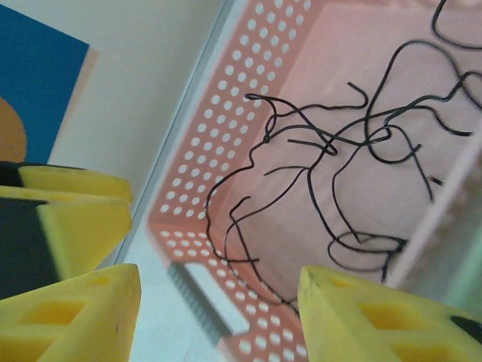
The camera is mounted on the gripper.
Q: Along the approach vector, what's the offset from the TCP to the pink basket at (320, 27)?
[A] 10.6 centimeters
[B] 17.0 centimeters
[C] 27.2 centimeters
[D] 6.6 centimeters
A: C
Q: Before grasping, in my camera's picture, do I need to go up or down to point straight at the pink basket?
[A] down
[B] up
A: B
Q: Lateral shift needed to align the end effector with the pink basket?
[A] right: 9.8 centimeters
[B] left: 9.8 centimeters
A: A
